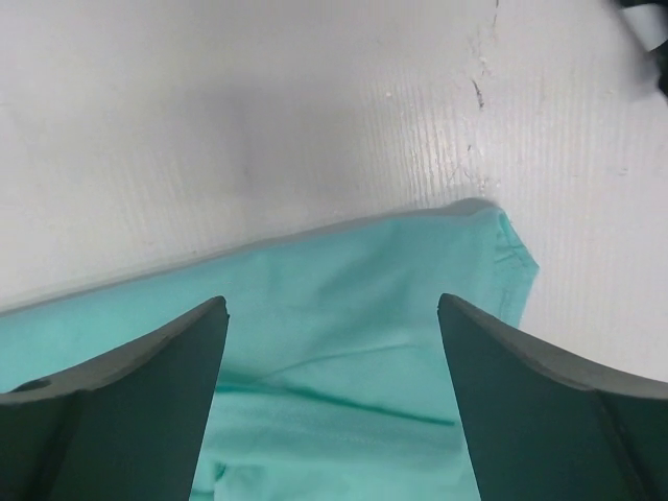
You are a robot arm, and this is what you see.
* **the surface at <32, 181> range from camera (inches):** 8
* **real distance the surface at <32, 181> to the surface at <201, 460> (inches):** 7
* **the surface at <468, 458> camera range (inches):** 10
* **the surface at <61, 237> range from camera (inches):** 8
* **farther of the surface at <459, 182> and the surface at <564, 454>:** surface at <459, 182>
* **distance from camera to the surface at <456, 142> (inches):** 8
